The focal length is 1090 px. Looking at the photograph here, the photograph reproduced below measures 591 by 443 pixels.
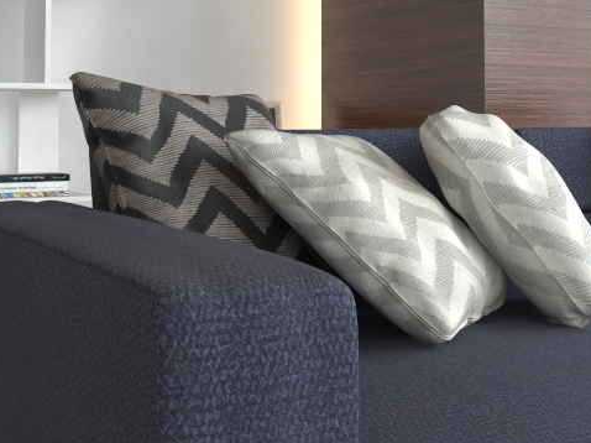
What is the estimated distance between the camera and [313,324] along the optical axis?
0.90 m

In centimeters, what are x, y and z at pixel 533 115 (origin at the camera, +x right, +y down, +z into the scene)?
(72, -32, 328)

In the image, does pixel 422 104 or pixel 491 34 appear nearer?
pixel 491 34

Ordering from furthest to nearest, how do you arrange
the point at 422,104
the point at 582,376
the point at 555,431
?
the point at 422,104 > the point at 582,376 > the point at 555,431

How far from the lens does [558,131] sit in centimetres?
212

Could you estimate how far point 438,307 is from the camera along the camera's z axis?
1.45 meters

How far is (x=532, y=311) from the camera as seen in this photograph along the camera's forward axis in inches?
70.9

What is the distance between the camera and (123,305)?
931 mm

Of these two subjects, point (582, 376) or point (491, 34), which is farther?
point (491, 34)

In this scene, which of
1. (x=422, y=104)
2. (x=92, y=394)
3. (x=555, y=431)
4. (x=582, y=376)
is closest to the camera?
(x=92, y=394)

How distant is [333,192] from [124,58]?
8.31ft

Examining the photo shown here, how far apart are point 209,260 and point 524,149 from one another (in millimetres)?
867

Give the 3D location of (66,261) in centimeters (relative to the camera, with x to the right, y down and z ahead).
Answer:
(-22, 4, 109)

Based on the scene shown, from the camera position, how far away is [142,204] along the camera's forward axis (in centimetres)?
149

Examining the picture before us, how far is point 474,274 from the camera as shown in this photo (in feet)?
5.17

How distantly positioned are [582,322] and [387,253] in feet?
1.14

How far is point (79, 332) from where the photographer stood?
41.3 inches

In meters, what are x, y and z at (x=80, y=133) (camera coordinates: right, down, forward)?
(-0.74, -0.31, 3.85)

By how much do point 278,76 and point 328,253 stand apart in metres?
2.73

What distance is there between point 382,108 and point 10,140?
1.26m

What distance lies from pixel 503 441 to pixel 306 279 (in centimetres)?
31

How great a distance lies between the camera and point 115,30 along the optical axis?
12.7ft
